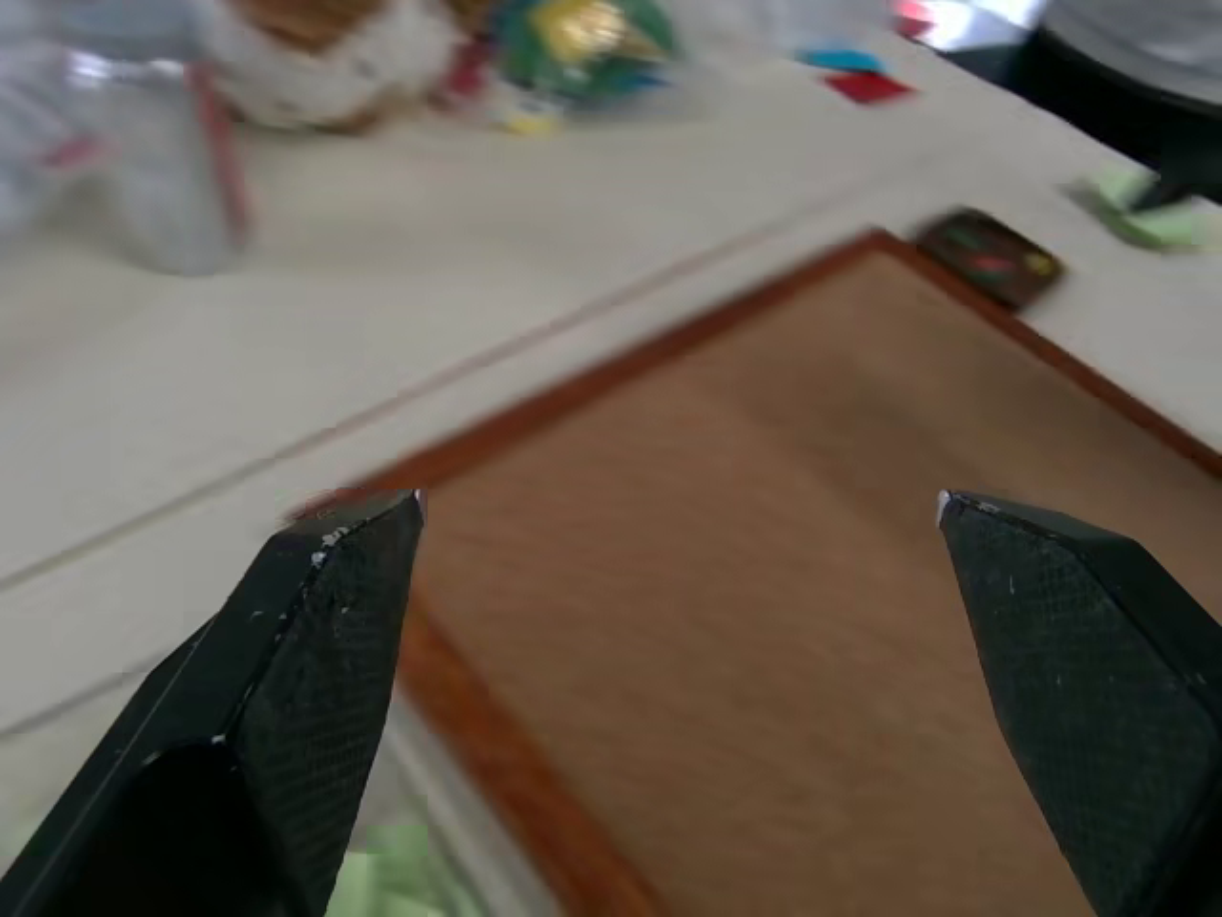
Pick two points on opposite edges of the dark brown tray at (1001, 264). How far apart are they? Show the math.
True span ≈ 8.1 cm
Edge pixels: (933, 222), (1044, 292)
Apparent span = √((1044 − 933)² + (292 − 222)²) = 131 px
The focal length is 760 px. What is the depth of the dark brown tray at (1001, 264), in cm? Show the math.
Depth = focal length × true span ÷ apparent span = 760 × 8.1 ÷ 131 = 47.0 cm
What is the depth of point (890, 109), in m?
0.607
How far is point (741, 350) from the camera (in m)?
0.374
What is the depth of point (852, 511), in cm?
32.0
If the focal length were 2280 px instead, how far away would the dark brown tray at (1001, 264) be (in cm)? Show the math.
Depth = focal length × true span ÷ apparent span = 2280 × 8.1 ÷ 131 = 141.0 cm
